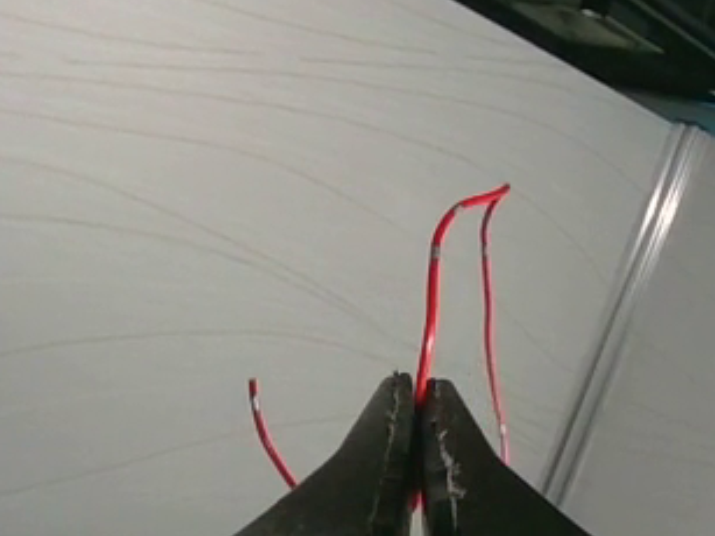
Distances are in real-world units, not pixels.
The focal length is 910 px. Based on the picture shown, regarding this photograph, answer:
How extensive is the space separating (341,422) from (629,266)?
41.5cm

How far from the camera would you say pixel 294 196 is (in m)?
0.794

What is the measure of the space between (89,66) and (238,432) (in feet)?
1.099

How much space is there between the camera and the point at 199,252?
2.477 ft

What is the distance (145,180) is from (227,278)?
0.111 meters

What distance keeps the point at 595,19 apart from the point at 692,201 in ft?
10.934

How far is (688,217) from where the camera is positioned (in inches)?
40.78

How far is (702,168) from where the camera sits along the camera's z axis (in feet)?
3.382

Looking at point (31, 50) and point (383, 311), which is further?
point (383, 311)

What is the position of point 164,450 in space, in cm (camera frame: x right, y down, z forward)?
(-16.1, 15.4, 77.5)

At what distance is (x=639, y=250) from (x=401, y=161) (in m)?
0.368

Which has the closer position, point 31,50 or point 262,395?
point 31,50

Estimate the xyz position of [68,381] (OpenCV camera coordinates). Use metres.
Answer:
(-0.221, 0.087, 0.715)

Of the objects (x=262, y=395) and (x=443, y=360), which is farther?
(x=443, y=360)

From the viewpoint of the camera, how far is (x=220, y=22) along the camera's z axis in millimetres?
713

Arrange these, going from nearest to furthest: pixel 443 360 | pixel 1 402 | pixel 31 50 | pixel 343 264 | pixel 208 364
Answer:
1. pixel 31 50
2. pixel 1 402
3. pixel 208 364
4. pixel 343 264
5. pixel 443 360

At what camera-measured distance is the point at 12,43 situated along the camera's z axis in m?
0.635

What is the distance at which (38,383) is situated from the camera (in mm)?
703

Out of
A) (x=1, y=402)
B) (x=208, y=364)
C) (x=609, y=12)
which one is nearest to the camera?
(x=1, y=402)

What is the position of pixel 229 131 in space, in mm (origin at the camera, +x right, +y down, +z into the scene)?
(-102, -109, 744)

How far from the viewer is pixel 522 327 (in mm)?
994

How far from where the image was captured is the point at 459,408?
0.416 feet

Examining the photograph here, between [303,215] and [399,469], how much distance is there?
703 millimetres
